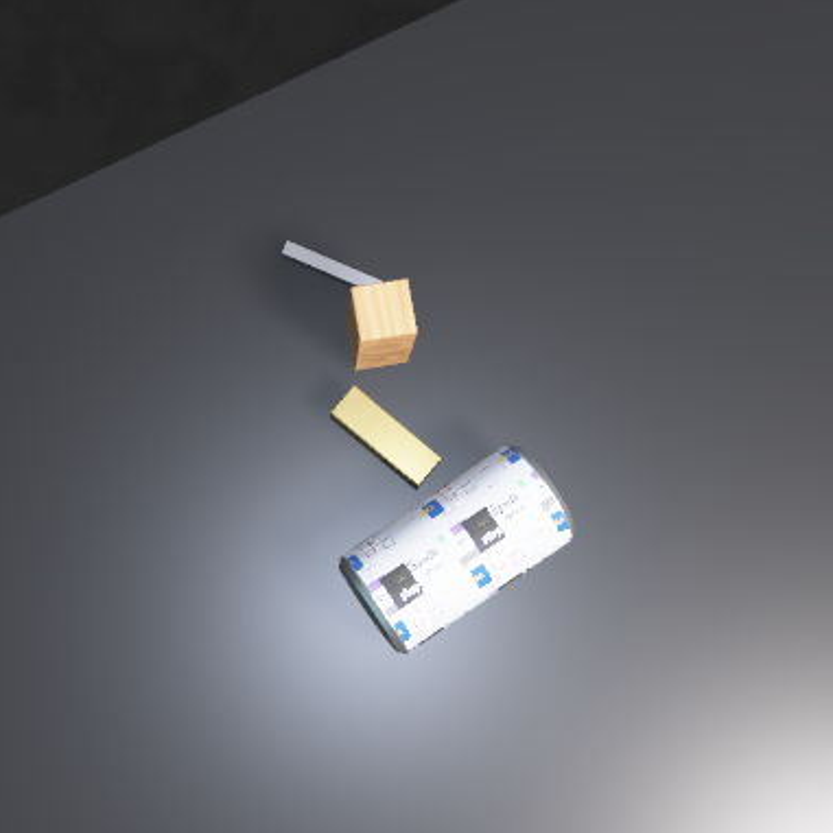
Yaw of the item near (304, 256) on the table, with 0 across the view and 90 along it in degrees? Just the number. 23
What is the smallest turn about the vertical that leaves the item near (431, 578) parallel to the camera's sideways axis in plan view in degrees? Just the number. 35
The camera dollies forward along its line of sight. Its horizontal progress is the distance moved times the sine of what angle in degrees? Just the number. 11
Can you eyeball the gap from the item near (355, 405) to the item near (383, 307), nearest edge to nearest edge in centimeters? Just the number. 1.3
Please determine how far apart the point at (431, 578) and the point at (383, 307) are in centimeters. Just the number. 15.1
